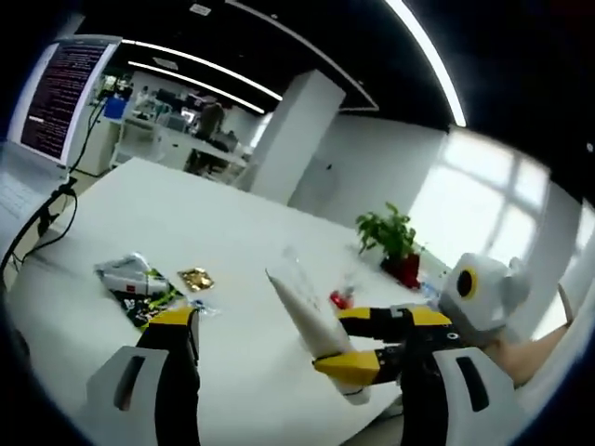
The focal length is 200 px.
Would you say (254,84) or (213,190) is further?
(254,84)

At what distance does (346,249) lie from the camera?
1089mm

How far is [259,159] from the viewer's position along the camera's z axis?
2.944 metres

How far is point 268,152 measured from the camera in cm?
280.5

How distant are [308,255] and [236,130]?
239.09 inches

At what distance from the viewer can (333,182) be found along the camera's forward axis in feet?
11.612

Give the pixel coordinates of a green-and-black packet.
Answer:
(135, 282)

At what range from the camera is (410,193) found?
2.431 metres

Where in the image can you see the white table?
[112,214]

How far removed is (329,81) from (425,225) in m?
2.626

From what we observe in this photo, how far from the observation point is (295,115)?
268.9cm

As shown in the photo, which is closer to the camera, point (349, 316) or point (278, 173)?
point (349, 316)

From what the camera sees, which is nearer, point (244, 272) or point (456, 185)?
point (244, 272)

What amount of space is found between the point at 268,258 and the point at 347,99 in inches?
164.13

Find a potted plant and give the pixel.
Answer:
(392, 237)

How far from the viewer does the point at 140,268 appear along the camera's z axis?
0.892 feet

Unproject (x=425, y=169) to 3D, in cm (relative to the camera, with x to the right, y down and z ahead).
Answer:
(172.5, -73.4, 230.5)

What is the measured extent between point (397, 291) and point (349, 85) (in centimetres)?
353.5

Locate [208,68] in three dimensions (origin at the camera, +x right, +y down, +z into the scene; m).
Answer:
(-2.669, -4.410, 3.900)

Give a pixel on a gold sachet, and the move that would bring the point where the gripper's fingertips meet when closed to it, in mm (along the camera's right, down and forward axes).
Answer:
(194,277), offset (-216, 62, 226)

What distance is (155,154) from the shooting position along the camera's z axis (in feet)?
5.208
